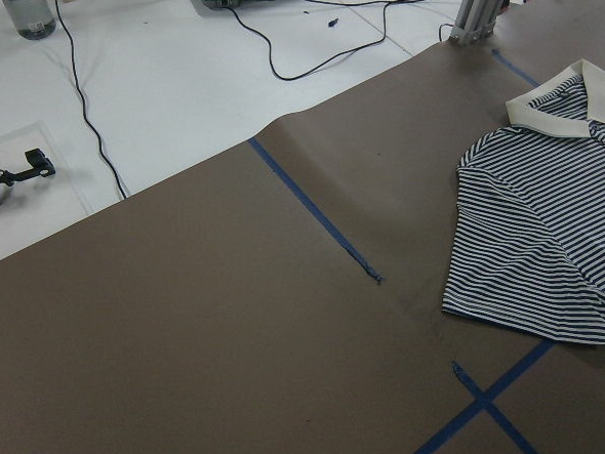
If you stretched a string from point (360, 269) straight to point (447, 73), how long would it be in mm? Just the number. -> 358
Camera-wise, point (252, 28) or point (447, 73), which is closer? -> point (447, 73)
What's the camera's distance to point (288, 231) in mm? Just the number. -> 544
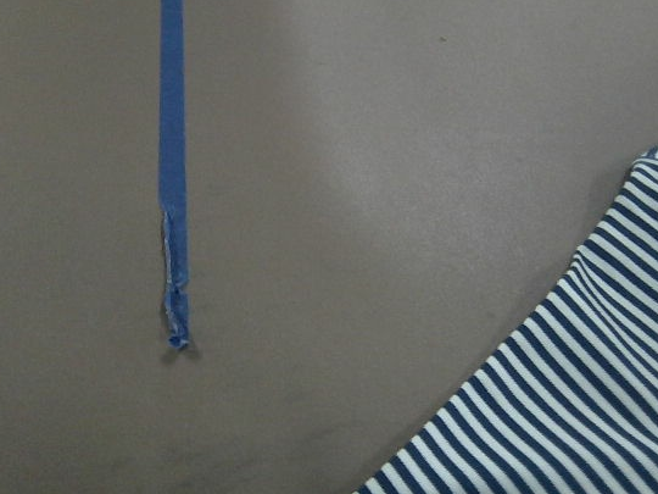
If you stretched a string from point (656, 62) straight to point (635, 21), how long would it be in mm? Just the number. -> 29
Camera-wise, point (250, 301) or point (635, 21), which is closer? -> point (250, 301)
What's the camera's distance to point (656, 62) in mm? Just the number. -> 268
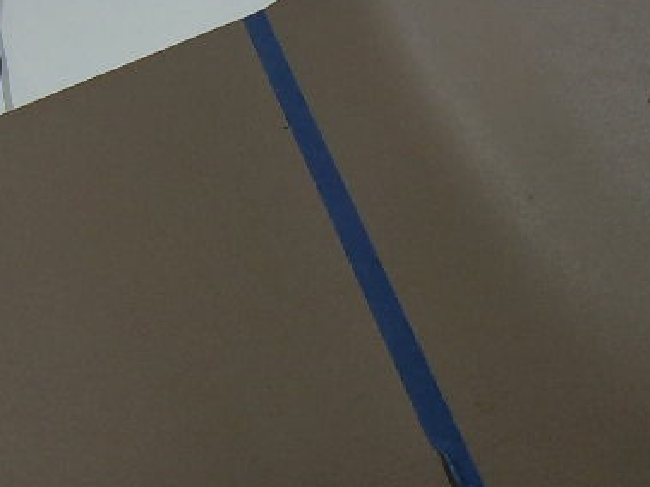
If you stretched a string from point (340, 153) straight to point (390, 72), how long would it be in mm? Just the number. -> 41
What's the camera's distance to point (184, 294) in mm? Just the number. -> 293
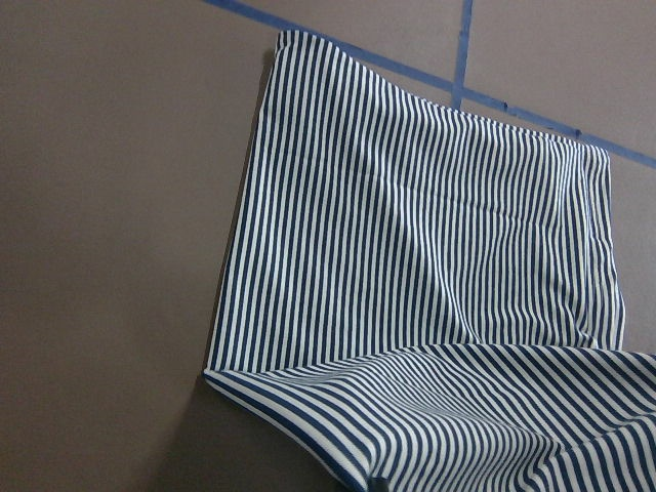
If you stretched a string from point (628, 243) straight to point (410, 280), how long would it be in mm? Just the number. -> 234
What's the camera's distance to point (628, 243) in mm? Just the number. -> 440
